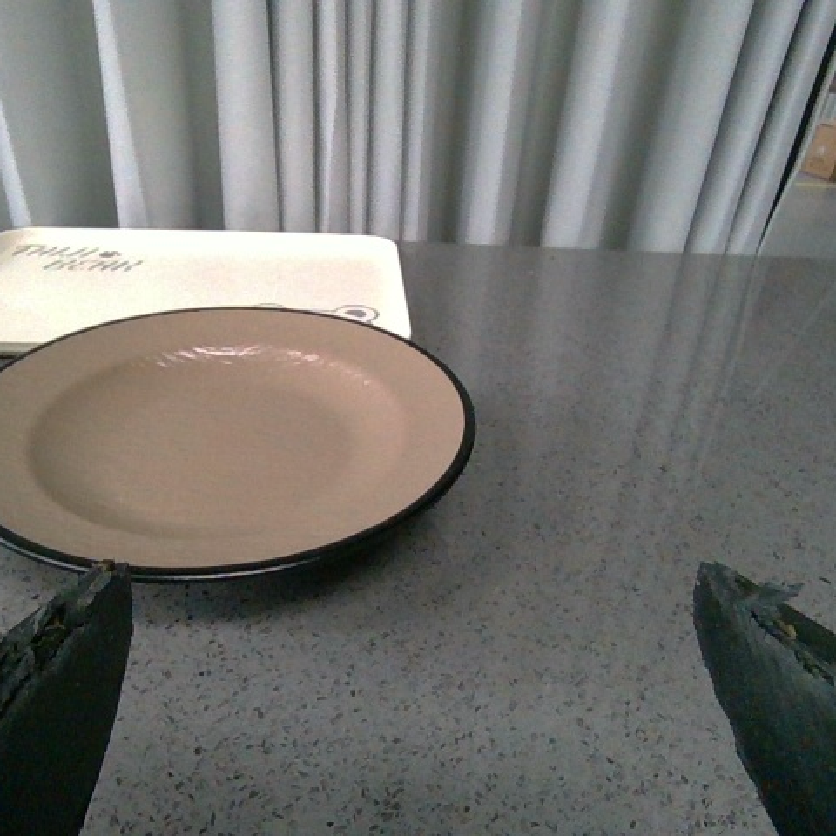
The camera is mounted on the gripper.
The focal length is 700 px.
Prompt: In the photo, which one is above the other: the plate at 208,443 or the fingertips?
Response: the plate at 208,443

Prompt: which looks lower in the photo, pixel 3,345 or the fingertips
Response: the fingertips

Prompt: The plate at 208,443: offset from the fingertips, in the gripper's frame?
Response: 2.9 inches left, then 4.2 inches down, then 8.4 inches forward

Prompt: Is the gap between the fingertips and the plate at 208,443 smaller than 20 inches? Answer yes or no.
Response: yes

